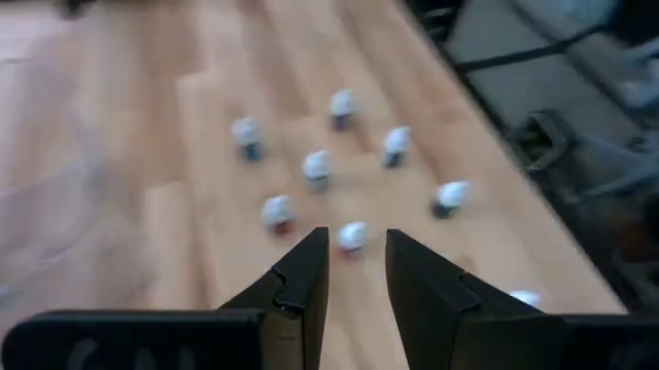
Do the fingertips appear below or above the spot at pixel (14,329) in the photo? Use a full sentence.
In the photo, the fingertips are above the spot at pixel (14,329).
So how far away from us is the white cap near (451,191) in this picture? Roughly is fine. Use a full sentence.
Measured from the camera, the white cap near (451,191) is 27 cm away.
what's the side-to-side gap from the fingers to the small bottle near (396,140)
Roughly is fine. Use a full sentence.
The left/right gap between the gripper fingers and the small bottle near (396,140) measures 5 cm right.
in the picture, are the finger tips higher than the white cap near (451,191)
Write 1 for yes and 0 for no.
0.
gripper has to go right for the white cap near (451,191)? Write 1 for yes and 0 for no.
1
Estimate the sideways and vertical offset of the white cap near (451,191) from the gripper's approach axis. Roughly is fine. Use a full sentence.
To center the white cap near (451,191) on the tool axis, the gripper moves 9 cm right and 4 cm down.
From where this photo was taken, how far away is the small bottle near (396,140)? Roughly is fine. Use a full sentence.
The photo places the small bottle near (396,140) at a depth of 30 cm.
